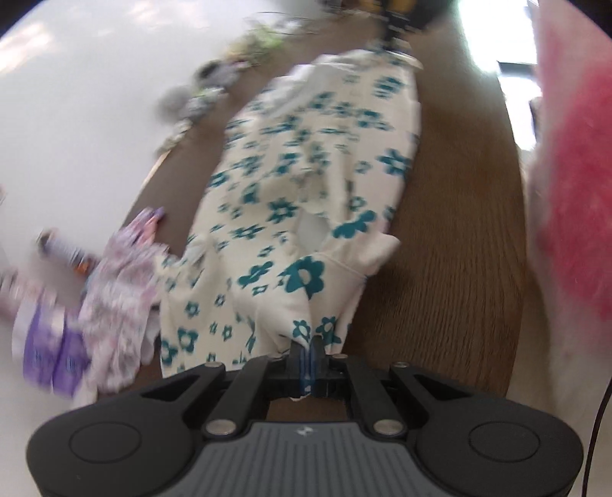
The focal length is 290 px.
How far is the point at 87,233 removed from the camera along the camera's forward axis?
1.845 feet

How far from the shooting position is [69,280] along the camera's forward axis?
20.39 inches

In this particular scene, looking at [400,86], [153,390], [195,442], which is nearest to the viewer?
[195,442]

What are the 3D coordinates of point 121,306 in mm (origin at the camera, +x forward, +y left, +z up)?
(334, 257, -40)

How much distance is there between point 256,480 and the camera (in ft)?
0.141

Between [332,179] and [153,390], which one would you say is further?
[332,179]

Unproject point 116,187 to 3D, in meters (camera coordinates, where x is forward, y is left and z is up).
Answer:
(0.609, 0.509, 0.239)

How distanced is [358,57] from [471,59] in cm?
15.5

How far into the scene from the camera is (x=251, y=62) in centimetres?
68.6

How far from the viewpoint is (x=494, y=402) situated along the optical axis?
0.199 feet

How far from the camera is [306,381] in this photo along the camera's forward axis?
102 millimetres

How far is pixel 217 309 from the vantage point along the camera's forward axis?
256 mm

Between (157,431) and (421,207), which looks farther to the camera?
(421,207)

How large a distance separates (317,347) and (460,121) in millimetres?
250

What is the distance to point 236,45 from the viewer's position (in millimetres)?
690

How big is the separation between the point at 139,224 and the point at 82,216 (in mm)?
271

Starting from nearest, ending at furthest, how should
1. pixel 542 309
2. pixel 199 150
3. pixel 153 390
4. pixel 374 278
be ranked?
pixel 153 390
pixel 542 309
pixel 374 278
pixel 199 150

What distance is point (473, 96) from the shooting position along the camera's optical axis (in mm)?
219

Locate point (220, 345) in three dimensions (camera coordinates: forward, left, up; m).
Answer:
(0.243, 0.078, -0.061)

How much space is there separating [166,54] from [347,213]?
89.7cm

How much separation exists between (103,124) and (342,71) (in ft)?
2.182

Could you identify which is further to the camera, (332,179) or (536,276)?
(332,179)

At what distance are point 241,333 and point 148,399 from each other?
170 mm
